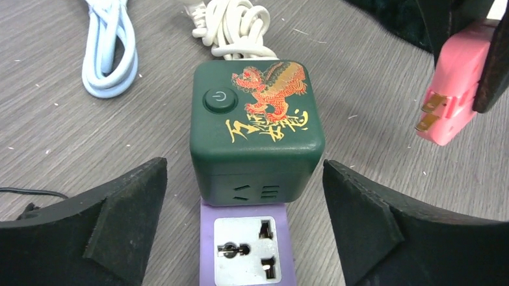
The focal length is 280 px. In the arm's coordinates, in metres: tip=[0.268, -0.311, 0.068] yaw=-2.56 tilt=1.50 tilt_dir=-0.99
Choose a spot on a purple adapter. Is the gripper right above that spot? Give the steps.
Purple adapter: pixel (246, 246)
Going straight down, the gripper lands at: (244, 165)
Gap right in the picture ≈ 0.002 m
Gap up in the picture ≈ -0.035 m
Picture right, in the arm's axes = (cos(yaw), sin(yaw)) = (cos(-2.56), sin(-2.56)) = (-0.836, -0.549)
Picture up, in the arm's axes = (-sin(yaw), cos(yaw)) = (0.549, -0.836)
Move = gap right * picture right + gap up * picture up = 0.002 * (-0.836, -0.549) + (-0.035) * (0.549, -0.836) = (-0.021, 0.028) m
New position = tip + move = (0.268, -0.311) + (-0.021, 0.028) = (0.247, -0.283) m
Length of the move = sqrt((-0.021)^2 + 0.028^2) = 0.035 m
Lined up (within 0.02 m)? 0.035 >= 0.02, so no
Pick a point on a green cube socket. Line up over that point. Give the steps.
Green cube socket: pixel (256, 130)
Going straight down, the gripper lands at: (244, 165)
Gap right in the picture ≈ 0.001 m
Gap up in the picture ≈ -0.006 m, ignoring height (the point only appears above the landing spot because of the viewpoint)
Picture right, in the arm's axes = (cos(yaw), sin(yaw)) = (cos(-2.56), sin(-2.56)) = (-0.836, -0.549)
Picture up, in the arm's axes = (-sin(yaw), cos(yaw)) = (0.549, -0.836)
Move = gap right * picture right + gap up * picture up = 0.001 * (-0.836, -0.549) + (-0.006) * (0.549, -0.836) = (-0.004, 0.004) m
New position = tip + move = (0.268, -0.311) + (-0.004, 0.004) = (0.264, -0.307) m
Length of the move = sqrt((-0.004)^2 + 0.004^2) = 0.006 m
Already lined up (within 0.02 m)? 0.006 < 0.02, so yes
